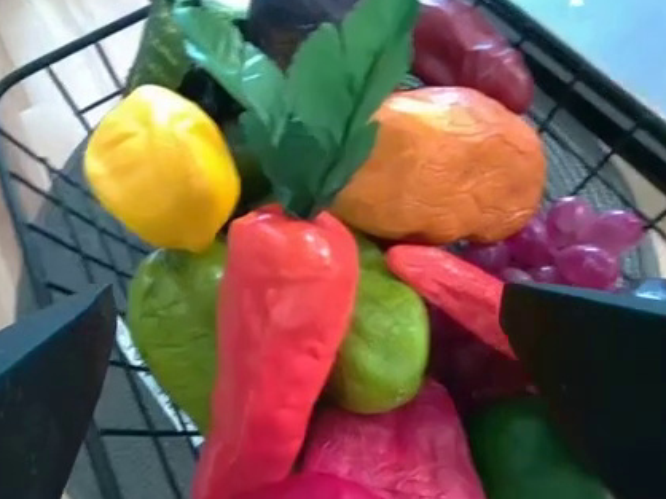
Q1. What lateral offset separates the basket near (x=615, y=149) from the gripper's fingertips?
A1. Right 0.199 m.

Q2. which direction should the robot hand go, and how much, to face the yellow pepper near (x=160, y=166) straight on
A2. Left 0.045 m, up 0.010 m.

